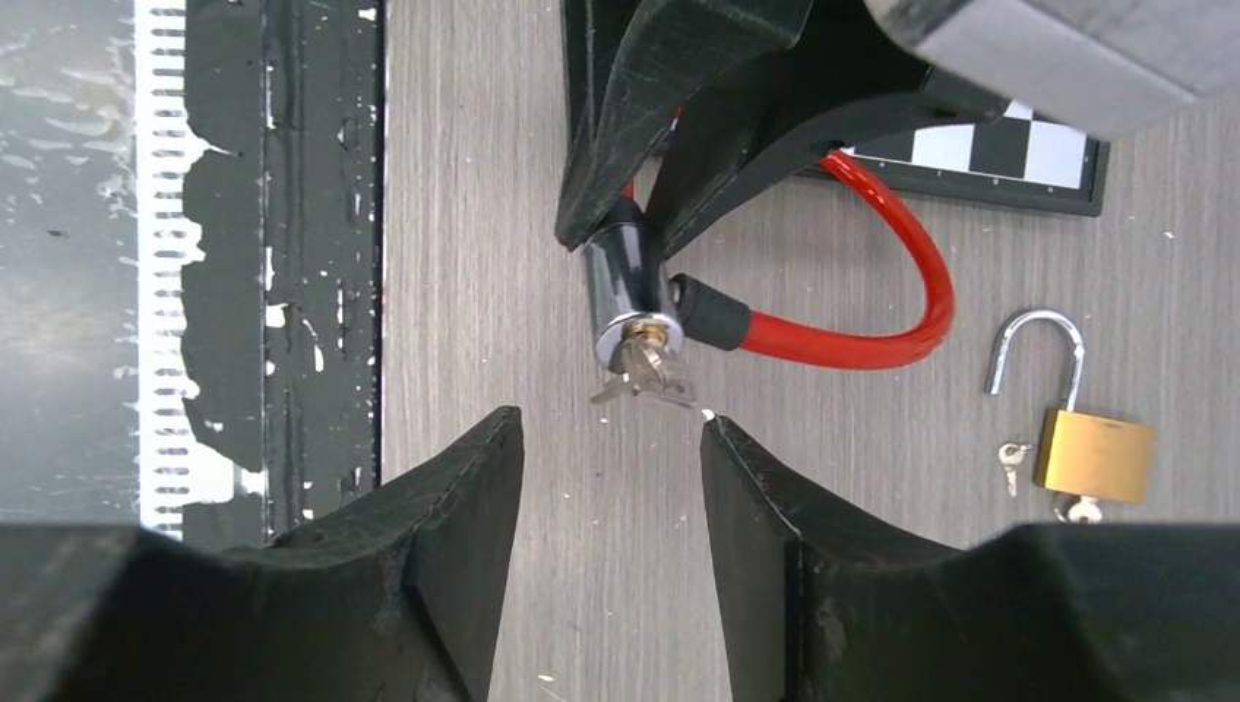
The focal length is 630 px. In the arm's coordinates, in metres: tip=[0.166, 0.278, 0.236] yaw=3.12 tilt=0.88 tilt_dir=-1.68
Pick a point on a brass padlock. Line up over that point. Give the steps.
Brass padlock: pixel (1095, 449)
Spot straight below the gripper: (576, 380)
Gap right in the picture ≈ 0.321 m
Gap up in the picture ≈ -0.041 m
Picture right, in the arm's axes = (cos(yaw), sin(yaw)) = (cos(3.12), sin(3.12)) = (-1.000, 0.022)
Picture up, in the arm's axes = (-sin(yaw), cos(yaw)) = (-0.022, -1.000)
Move = gap right · picture right + gap up · picture up = 0.321 · (-1.000, 0.022) + (-0.041) · (-0.022, -1.000) = (-0.320, 0.048) m
Target = tip + move = (0.166, 0.278) + (-0.320, 0.048) = (-0.154, 0.326) m
Length of the move = √((-0.320)² + 0.048²) = 0.324 m
Already lined up (within 0.02 m)? 0.324 ≥ 0.02, so no
